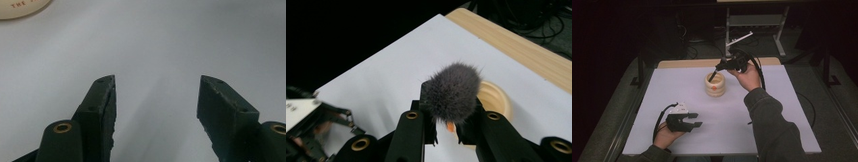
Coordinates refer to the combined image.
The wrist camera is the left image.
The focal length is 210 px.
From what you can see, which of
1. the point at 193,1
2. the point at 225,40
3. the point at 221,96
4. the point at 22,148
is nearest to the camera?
the point at 221,96

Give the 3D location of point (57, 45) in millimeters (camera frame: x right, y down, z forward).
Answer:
(-83, -34, 199)

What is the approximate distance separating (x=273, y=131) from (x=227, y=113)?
0.60 inches

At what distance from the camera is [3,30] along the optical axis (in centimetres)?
20.1

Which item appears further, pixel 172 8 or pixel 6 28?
pixel 172 8

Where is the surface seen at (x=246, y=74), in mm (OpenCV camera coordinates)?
(102, -6, 209)

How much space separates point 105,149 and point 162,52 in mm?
147

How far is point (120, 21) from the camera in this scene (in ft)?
0.74

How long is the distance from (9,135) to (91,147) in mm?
112

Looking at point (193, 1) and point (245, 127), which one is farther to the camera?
point (193, 1)

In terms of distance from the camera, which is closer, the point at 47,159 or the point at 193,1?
the point at 47,159

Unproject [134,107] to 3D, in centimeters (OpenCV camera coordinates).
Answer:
(-0.7, 2.2, 17.5)

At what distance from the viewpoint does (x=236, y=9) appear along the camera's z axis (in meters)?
0.26

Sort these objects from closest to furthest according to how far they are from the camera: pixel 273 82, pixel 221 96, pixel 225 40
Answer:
pixel 221 96, pixel 273 82, pixel 225 40

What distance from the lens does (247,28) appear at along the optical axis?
0.24 meters

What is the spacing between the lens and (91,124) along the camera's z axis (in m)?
0.07

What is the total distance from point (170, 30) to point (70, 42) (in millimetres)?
106

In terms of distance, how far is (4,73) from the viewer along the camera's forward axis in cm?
17.7

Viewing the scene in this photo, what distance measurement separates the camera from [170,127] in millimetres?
170

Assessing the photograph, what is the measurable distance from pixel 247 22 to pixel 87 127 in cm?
24.5

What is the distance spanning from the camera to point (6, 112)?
160mm

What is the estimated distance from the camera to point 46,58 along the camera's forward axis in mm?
190

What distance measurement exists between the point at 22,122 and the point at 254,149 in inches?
6.15
